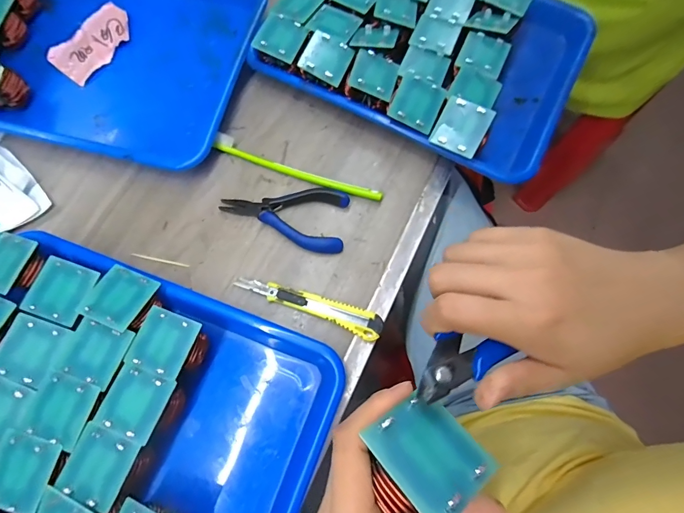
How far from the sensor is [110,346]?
285 mm

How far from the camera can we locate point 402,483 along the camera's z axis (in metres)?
0.146

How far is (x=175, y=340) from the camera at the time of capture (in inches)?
11.19

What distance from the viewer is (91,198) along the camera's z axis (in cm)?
37.8

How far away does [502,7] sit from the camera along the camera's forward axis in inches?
15.31

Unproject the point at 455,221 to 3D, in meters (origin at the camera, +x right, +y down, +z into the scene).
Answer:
(0.135, -0.042, 0.430)

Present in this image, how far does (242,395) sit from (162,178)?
236 mm

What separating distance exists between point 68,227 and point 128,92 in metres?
0.170

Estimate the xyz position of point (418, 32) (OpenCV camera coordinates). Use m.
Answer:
(0.080, -0.234, 0.378)

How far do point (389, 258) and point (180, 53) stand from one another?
0.345 metres

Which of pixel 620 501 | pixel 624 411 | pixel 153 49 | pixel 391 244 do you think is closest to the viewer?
pixel 620 501

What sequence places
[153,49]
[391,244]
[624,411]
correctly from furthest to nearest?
[624,411]
[153,49]
[391,244]

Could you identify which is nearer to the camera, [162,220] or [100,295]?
[100,295]

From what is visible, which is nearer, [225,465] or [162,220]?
[225,465]

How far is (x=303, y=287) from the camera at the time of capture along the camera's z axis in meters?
0.343

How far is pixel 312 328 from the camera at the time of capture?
337 millimetres

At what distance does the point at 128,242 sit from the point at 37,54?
0.272m

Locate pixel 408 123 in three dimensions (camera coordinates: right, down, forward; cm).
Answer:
(6.4, -12.8, 34.7)

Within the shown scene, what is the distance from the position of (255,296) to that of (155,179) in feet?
0.560

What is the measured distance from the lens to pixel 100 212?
37.1 cm

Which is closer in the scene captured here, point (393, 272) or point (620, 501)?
point (620, 501)

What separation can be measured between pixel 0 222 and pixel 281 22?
347 mm

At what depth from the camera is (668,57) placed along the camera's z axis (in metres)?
0.805
